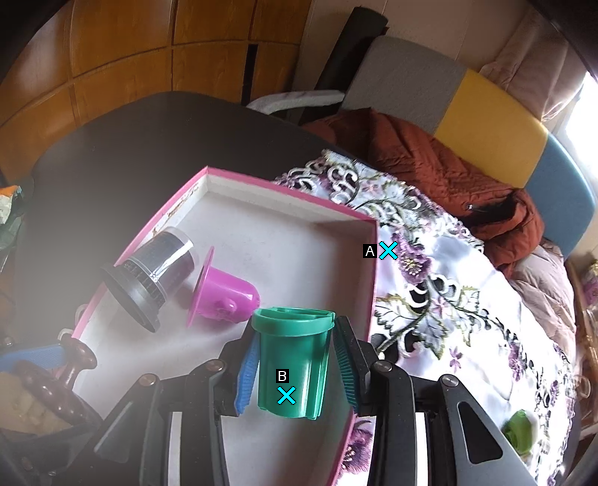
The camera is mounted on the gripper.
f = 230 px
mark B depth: 3.7 inches
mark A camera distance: 9.1 inches
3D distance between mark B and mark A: 7.3 inches
